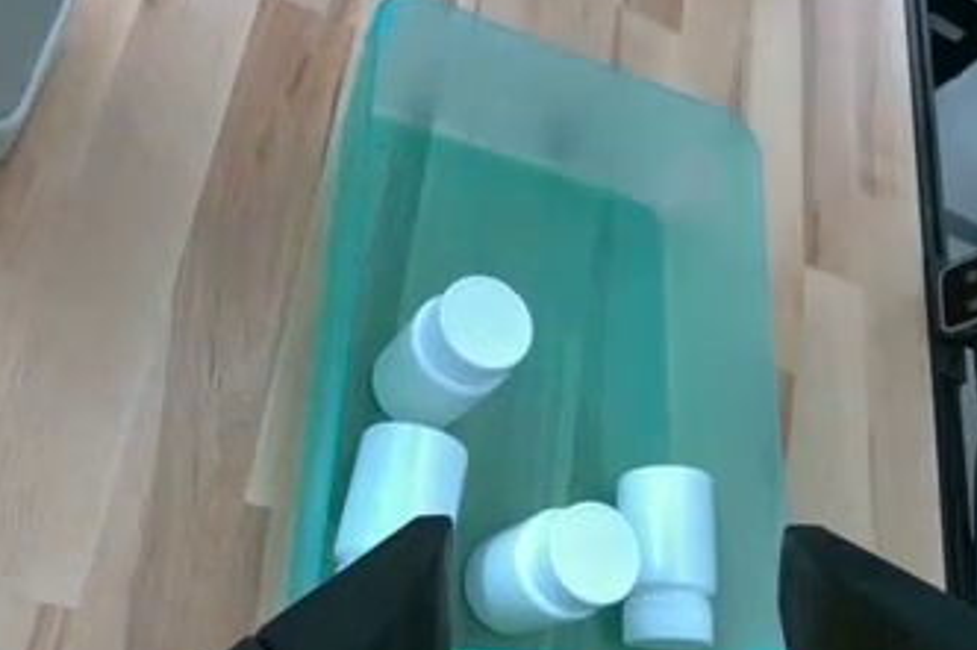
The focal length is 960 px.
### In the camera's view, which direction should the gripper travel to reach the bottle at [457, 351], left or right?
Left

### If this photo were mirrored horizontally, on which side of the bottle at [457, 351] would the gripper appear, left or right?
Left

